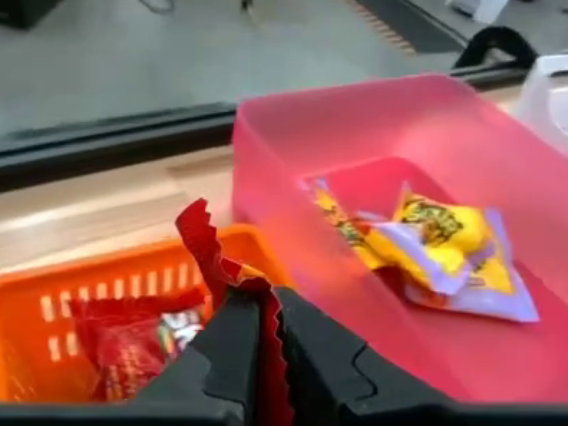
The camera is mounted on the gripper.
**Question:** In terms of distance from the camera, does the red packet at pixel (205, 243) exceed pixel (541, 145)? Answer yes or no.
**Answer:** No.

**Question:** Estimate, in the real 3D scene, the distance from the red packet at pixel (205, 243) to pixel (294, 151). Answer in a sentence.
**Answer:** Taking depth into account, the red packet at pixel (205, 243) and pixel (294, 151) are 21.5 centimetres apart.

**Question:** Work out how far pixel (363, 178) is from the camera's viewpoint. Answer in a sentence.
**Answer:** Pixel (363, 178) is at a depth of 34.8 centimetres.

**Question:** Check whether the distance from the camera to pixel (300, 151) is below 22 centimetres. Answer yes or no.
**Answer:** No.

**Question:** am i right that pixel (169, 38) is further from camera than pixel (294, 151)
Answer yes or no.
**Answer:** Yes.

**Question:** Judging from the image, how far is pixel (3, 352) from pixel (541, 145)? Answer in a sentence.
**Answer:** Pixel (541, 145) lies at a distance from pixel (3, 352) of about 31.2 centimetres.

